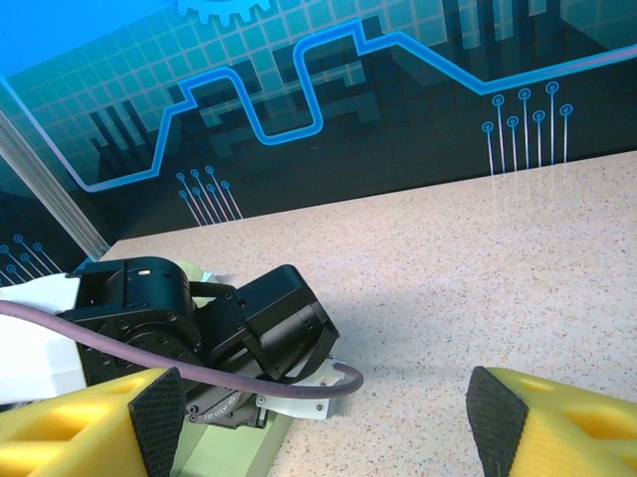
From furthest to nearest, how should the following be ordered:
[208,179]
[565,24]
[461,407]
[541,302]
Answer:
[208,179] > [565,24] > [541,302] > [461,407]

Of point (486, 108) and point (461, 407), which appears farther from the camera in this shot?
point (486, 108)

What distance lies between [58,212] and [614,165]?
1.105m

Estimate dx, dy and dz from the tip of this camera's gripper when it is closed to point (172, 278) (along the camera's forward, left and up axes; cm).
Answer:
(16.3, 9.8, 1.1)

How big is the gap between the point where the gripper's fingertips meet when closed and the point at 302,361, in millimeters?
194

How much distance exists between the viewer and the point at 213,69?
2.166 ft

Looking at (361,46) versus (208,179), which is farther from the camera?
(208,179)

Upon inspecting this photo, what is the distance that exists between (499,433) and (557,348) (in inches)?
14.55

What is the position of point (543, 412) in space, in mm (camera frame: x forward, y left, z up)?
(66, -39, -29)

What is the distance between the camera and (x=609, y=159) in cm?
59.1

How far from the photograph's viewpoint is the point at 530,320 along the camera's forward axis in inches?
16.43

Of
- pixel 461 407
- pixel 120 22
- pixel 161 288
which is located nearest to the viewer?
pixel 161 288

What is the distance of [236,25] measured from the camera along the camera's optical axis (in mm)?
611

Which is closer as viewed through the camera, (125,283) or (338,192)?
(125,283)

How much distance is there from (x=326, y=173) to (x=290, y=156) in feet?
0.248

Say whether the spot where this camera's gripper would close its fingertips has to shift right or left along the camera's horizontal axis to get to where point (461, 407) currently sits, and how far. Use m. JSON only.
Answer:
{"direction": "right", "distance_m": 0.133}

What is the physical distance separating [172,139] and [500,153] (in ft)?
1.975

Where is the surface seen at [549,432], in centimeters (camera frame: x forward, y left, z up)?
(6.2, -3.7, -3.1)

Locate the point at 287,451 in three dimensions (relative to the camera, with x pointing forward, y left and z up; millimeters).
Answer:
(390, 33, -211)

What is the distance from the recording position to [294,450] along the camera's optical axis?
0.388 metres

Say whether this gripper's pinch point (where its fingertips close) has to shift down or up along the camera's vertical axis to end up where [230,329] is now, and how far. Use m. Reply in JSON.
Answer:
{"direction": "down", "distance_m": 0.023}

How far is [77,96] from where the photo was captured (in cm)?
75.1

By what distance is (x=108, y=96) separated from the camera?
2.413 feet

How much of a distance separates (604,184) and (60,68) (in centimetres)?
94.1

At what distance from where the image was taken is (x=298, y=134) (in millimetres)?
699

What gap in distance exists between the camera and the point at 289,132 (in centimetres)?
70.0

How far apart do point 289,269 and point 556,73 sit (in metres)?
0.525
